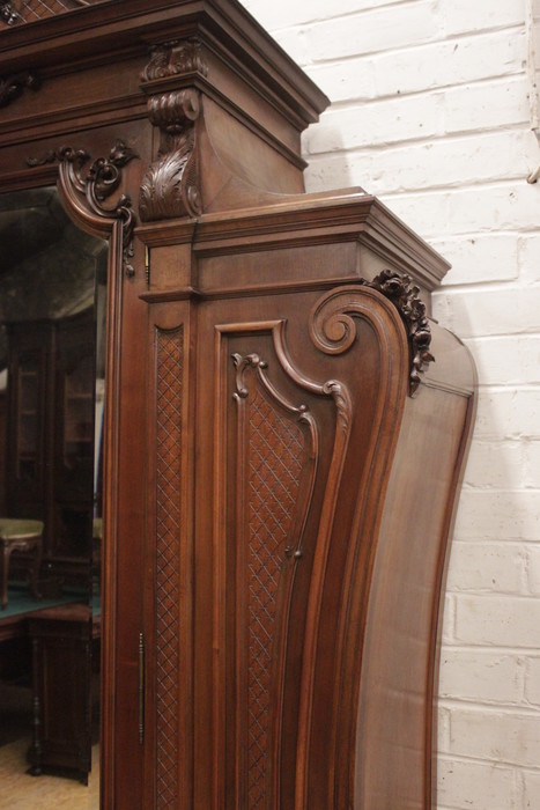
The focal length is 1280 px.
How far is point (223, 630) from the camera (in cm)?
144.3
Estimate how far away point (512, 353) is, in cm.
172.0
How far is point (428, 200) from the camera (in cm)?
177.7
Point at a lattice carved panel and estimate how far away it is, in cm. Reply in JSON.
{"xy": [167, 564], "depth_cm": 147.5}
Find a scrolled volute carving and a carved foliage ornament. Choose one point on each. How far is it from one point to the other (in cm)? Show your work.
Scrolled volute carving: pixel (96, 188), depth ≈ 154.4 cm
Carved foliage ornament: pixel (176, 135), depth ≈ 150.0 cm
Offset in the image plane ≈ 11.3 cm
Depth offset = 154.4 − 150.0 = 4.4 cm
Total distance = √(offset in the image plane² + depth offset²) = √(11.3² + 4.4²) = 12.1 cm
